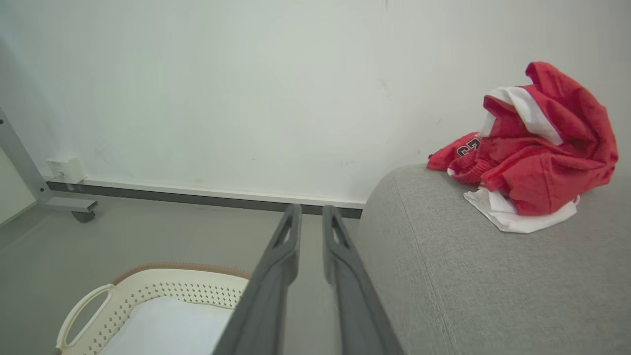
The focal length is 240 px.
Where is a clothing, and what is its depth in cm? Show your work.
Position in the image: (537, 168)
Edge pixels: (483, 105), (579, 195)
Size in pixels = sqrt((579 - 483)**2 + (195 - 105)**2) = 132 px
Actual size ~ 14.5 cm
Depth = focal length * actual size / size in pixels = 240 * 14.5 / 132 = 26.4 cm
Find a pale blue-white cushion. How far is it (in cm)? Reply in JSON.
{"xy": [167, 325], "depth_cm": 46.4}
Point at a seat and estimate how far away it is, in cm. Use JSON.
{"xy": [468, 286], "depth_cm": 22.9}
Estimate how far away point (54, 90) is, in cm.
68.6
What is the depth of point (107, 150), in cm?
78.7
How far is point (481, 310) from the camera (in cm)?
20.8
